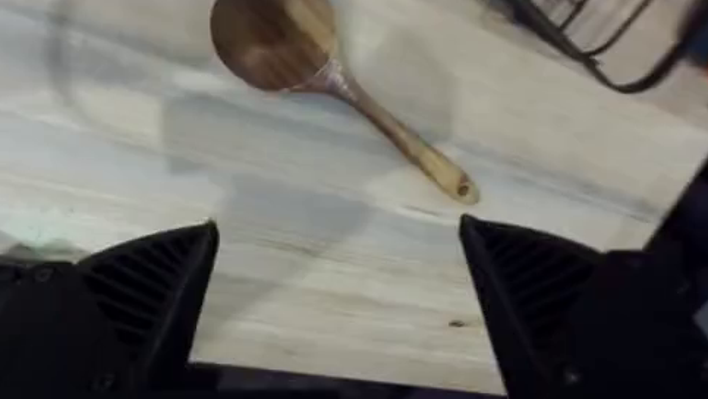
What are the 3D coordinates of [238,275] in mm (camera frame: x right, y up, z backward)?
(-85, -55, -389)

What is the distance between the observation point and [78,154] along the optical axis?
31.4 cm

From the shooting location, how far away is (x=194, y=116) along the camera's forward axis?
326 mm

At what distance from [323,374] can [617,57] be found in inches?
13.55

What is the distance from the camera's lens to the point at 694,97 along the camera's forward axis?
446 millimetres

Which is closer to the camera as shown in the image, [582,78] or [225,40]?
[225,40]

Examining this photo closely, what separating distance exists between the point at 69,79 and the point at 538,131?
32.3 cm

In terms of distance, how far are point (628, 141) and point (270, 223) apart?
11.70 inches

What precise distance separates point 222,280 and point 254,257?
0.096ft

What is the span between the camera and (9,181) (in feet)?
1.01

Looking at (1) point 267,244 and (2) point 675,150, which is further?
(2) point 675,150

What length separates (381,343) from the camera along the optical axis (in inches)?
18.42

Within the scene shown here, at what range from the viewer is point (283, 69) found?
1.057 ft

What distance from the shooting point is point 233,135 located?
1.112ft

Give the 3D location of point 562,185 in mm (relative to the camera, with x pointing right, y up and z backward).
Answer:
(169, 12, -445)

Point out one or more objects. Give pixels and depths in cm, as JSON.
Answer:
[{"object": "wooden spoon", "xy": [324, 71], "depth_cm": 33.4}]

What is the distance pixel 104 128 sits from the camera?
12.29 inches

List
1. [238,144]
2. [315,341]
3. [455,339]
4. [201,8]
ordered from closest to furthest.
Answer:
1. [201,8]
2. [238,144]
3. [315,341]
4. [455,339]
